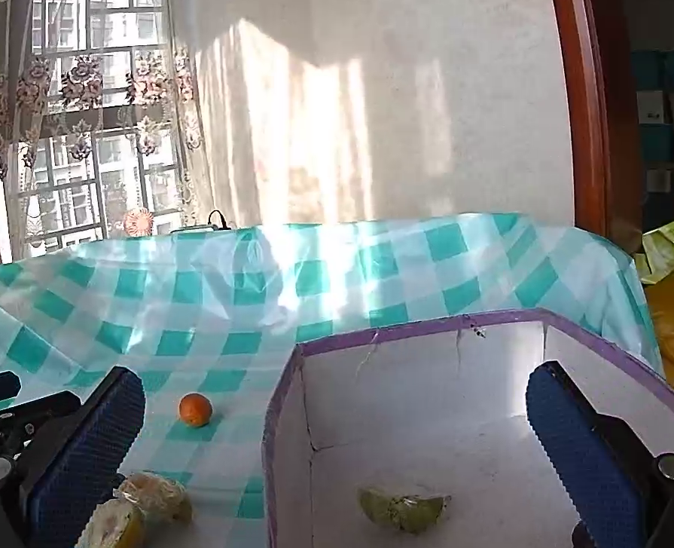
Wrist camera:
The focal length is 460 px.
**Question:** Which is nearer to us in this shot, the spot at (318, 53) or the green wedge at pixel (404, 506)?
**Answer:** the green wedge at pixel (404, 506)

**Question:** How far would I have to move to get from the spot at (569, 71) to the green wedge at pixel (404, 506) in a straight line?
**Answer:** 76.2 cm

**Question:** Depth estimate for the spot at (60, 431), please.
**Answer:** 7.8 cm

**Question:** From this vantage point, how far off is the spot at (423, 144)?
**Answer:** 105.4 cm

**Question:** How far into the scene is the spot at (132, 128), counting from the camera?
**Answer:** 140.8 cm

**Question:** Please report the distance between the lens and the spot at (443, 86).
**Answer:** 95.9 cm

**Question:** Does the spot at (362, 253) lie beyond 40 cm of the camera?
**Answer:** yes

**Question:** Range to the spot at (569, 71)?
**Answer:** 70.2 cm

